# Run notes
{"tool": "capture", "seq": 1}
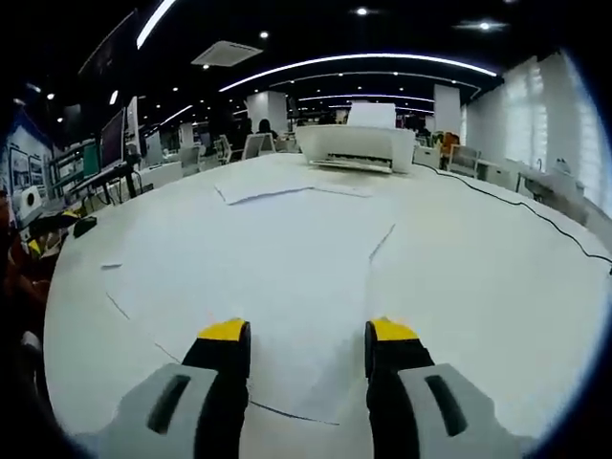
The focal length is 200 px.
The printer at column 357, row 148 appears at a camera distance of 25.3 inches.
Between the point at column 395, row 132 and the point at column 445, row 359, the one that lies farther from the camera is the point at column 395, row 132.
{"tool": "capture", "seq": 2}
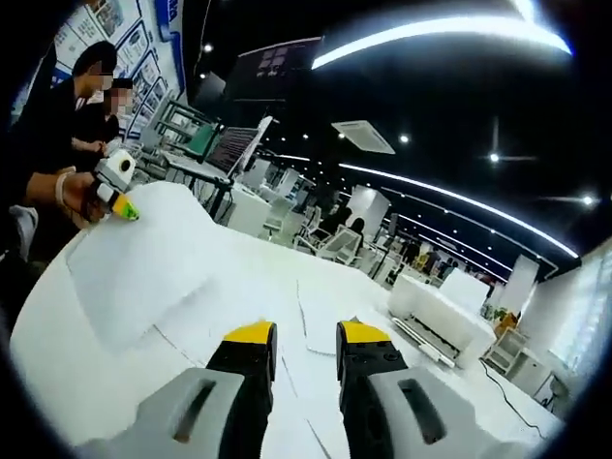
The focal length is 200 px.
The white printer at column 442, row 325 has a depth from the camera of 19.2 inches.
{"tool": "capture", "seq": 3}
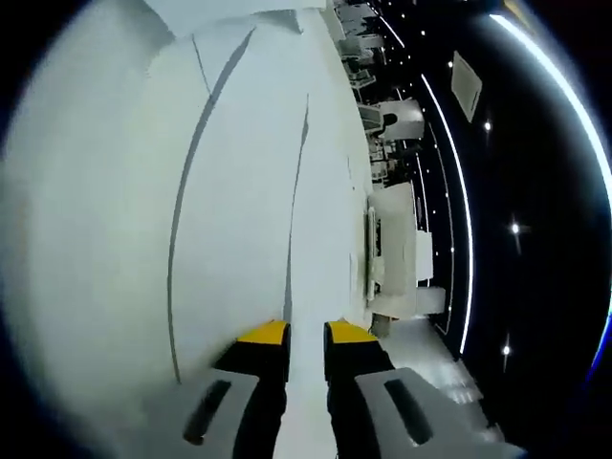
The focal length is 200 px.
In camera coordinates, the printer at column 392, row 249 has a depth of 23.2 inches.
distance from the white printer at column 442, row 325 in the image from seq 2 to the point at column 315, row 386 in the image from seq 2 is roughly 20.2 inches
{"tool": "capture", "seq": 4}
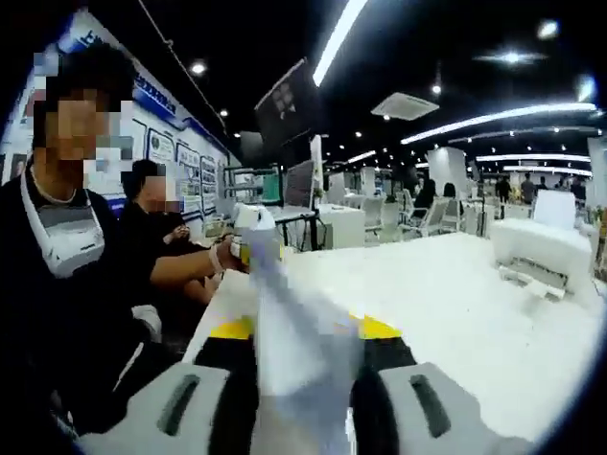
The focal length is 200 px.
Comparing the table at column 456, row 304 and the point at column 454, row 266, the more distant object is the point at column 454, row 266.
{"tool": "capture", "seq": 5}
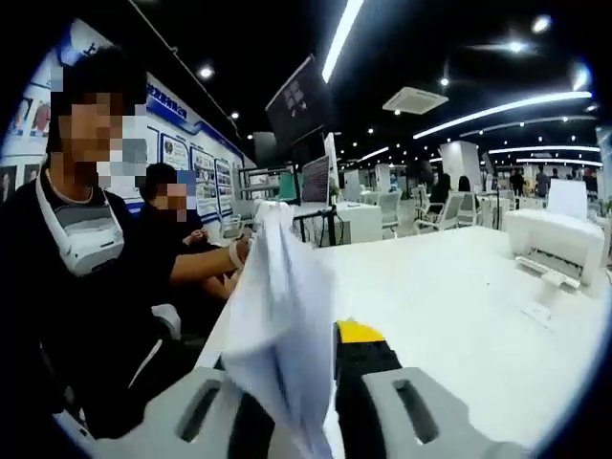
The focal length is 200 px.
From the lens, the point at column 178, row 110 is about 74.9 inches away.
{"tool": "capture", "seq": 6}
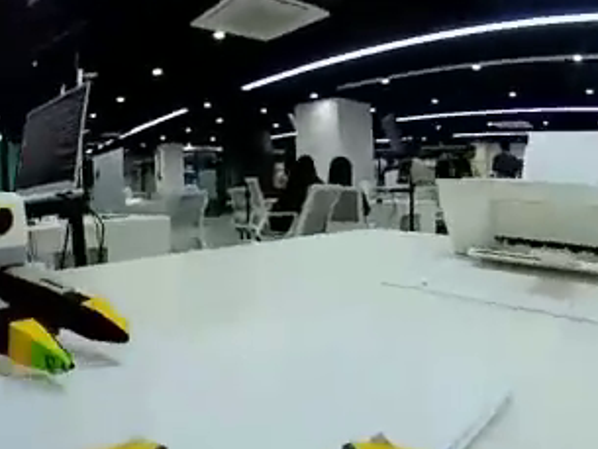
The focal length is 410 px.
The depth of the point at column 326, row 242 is 38.5 inches.
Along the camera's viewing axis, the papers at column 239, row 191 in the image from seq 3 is 3.4 inches out.
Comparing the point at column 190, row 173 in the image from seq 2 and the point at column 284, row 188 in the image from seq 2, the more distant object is the point at column 284, row 188 in the image from seq 2.
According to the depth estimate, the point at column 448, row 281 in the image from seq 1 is 6.0 inches from the camera.
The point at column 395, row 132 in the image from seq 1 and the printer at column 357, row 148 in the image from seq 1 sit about 6.5 inches from each other.
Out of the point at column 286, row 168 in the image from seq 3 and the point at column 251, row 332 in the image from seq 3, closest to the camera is the point at column 251, row 332 in the image from seq 3.
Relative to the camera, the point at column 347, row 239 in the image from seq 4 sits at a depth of 86.9 inches.
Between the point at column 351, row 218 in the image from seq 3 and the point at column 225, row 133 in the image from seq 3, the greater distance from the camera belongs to the point at column 351, row 218 in the image from seq 3.
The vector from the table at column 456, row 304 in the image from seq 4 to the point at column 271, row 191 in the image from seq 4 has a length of 65.1 inches.
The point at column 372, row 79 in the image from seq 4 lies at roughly 91.2 inches from the camera.
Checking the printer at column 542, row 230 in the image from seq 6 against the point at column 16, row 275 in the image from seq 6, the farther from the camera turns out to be the printer at column 542, row 230 in the image from seq 6.
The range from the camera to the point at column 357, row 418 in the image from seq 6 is 8.3 inches.
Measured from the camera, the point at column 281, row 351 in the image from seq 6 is 12.3 inches away.
